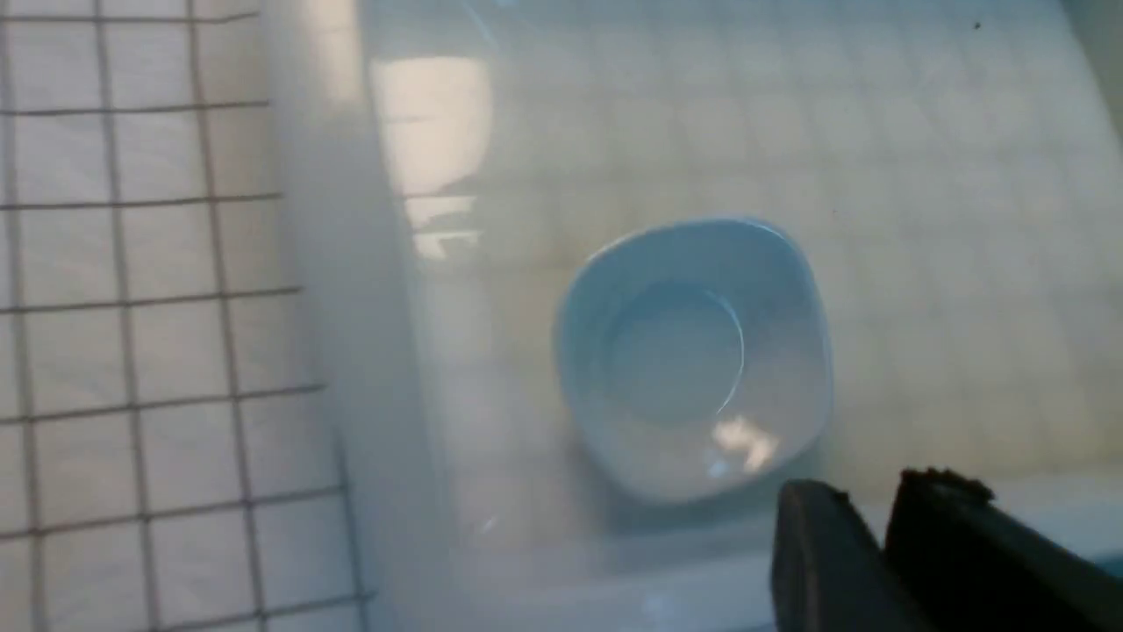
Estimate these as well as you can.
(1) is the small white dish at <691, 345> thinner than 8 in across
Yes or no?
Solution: yes
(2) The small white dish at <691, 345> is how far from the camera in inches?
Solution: 14.5
